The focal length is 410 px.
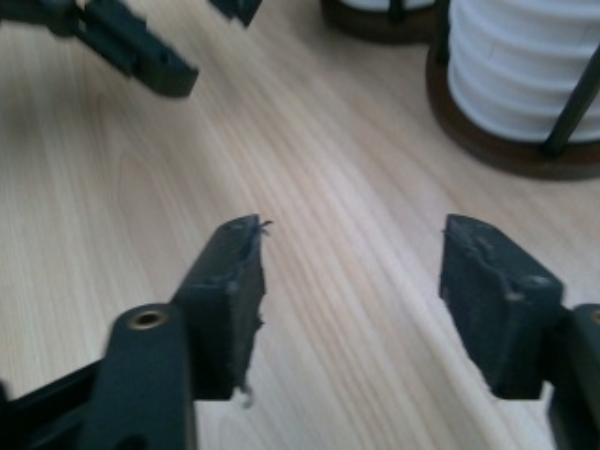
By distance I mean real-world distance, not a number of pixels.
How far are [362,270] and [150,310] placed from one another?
0.11m

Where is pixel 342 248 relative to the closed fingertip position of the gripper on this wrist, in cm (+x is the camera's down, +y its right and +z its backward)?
(0.4, 0.4, -6.4)

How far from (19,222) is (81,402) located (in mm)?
222

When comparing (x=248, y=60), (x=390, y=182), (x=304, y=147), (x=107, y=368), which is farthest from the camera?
(x=248, y=60)

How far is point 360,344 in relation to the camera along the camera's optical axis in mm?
158

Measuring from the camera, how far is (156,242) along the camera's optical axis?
0.21 m

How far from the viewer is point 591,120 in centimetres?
13.7

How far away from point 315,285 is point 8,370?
0.16 meters

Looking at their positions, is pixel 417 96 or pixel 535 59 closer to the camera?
pixel 535 59

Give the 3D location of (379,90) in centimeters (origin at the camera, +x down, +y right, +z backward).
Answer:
(-6.7, 4.0, -20.2)

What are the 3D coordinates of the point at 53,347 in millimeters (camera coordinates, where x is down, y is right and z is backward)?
(60, -119, -202)

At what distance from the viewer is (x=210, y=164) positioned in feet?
0.71

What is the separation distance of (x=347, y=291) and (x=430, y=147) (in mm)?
75

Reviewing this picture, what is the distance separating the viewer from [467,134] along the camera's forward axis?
0.17 metres

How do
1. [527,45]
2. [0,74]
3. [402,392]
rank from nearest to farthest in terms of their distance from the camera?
[527,45] < [402,392] < [0,74]

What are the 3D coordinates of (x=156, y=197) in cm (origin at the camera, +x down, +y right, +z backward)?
(-1.4, -7.6, -22.0)

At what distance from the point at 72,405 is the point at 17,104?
11.83 inches

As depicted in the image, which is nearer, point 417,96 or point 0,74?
point 417,96

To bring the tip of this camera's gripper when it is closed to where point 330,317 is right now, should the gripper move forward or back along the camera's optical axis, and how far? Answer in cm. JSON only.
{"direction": "forward", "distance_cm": 5.4}

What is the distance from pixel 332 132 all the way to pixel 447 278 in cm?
12.3

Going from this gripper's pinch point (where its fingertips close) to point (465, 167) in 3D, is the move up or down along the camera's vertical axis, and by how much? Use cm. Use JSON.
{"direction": "up", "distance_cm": 3.1}

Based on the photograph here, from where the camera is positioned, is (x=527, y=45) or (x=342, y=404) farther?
(x=342, y=404)

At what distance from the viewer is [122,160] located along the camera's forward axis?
23.9cm

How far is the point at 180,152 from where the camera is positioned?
22.7 cm

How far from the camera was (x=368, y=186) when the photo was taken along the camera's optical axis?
0.18 meters

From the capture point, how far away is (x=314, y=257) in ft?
0.58

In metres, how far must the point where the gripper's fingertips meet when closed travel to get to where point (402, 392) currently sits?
0.07
